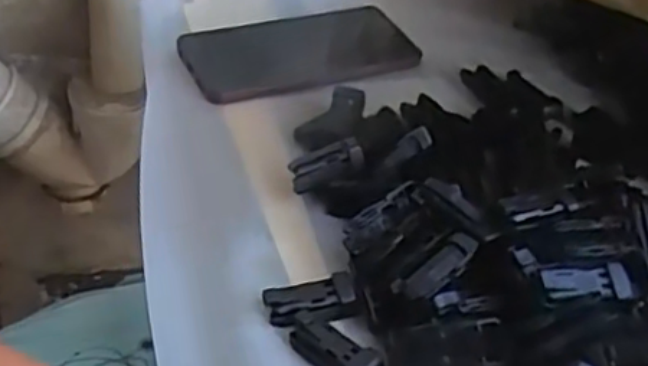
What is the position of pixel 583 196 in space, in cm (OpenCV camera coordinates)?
(13.5, 0.7, 43.7)

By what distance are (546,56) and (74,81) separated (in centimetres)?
43.2

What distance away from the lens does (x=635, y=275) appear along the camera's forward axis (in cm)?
40.3

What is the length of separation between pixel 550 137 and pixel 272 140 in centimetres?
17.5

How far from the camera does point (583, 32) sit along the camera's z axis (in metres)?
0.630

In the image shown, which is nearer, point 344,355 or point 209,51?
point 344,355

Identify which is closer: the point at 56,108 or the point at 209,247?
the point at 209,247

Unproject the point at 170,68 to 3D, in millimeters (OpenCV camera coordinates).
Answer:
(-104, -77, 560)

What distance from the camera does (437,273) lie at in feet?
1.342

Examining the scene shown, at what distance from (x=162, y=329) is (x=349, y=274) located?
10.0 centimetres

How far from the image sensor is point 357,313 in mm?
429

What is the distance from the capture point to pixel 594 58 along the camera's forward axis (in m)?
0.625

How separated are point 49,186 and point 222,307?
0.450m

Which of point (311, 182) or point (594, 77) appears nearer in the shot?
point (311, 182)

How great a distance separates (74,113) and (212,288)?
1.326 feet

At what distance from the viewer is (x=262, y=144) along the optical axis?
0.516m

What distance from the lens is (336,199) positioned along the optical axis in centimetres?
47.8

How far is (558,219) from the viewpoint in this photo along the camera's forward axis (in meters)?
0.414

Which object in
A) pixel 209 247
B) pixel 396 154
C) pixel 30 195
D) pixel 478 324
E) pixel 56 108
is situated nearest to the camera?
pixel 478 324

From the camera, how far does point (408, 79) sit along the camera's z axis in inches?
23.50

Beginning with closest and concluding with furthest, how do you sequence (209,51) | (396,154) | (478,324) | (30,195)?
(478,324) < (396,154) < (209,51) < (30,195)

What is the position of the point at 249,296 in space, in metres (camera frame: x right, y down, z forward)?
(-0.038, 0.058, 0.430)

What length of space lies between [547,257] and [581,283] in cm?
2.0
